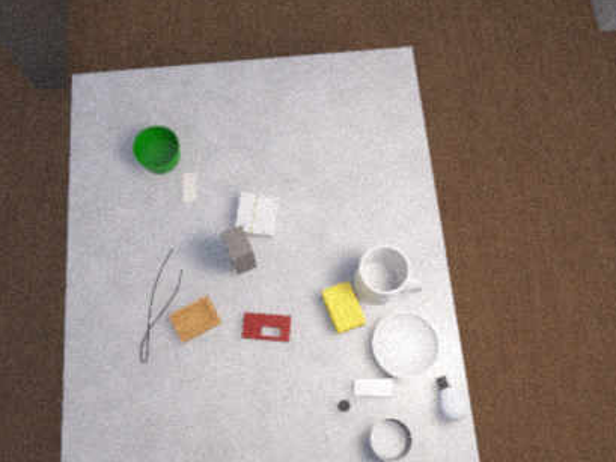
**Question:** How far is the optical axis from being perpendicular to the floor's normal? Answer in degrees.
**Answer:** 71

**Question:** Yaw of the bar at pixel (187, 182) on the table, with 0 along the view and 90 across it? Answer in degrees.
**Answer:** 8

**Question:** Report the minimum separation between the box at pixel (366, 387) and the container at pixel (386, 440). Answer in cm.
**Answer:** 4

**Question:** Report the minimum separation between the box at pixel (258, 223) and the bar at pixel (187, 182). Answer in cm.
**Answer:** 9

